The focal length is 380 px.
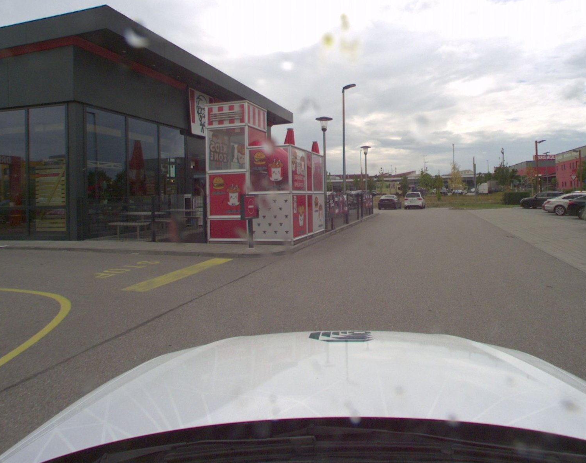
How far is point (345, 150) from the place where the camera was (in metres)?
16.0

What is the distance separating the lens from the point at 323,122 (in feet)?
43.3

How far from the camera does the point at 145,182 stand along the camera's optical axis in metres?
19.9

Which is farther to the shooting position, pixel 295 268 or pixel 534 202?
pixel 534 202

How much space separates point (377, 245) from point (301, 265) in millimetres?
3266

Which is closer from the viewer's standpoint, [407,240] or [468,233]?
[407,240]

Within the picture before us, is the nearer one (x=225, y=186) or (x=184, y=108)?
(x=225, y=186)

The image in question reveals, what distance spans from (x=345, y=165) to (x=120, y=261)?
9923 mm

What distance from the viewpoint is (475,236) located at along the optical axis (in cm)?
1191

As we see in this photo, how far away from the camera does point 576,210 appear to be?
18.4 m

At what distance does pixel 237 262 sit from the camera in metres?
8.22

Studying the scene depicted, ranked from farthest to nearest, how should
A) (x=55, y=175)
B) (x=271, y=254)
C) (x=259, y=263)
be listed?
(x=55, y=175) → (x=271, y=254) → (x=259, y=263)

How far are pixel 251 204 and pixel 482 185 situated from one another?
73.7m

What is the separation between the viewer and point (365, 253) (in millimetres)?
8957

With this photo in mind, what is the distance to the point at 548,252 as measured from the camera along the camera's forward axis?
29.3ft

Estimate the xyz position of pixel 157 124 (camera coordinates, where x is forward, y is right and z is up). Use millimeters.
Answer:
(14839, -5139, 4112)

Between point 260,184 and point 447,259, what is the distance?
17.8ft

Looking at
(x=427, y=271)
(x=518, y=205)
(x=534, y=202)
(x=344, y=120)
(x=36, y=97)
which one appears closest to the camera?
(x=427, y=271)

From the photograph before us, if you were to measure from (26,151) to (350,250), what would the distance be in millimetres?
10454

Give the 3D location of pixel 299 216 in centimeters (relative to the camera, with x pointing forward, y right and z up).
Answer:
(1036, 23, 43)

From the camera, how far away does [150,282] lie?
22.4 feet

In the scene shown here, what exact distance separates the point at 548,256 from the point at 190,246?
8718mm

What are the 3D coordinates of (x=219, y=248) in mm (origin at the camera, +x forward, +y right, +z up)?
(9491, -1708, -374)
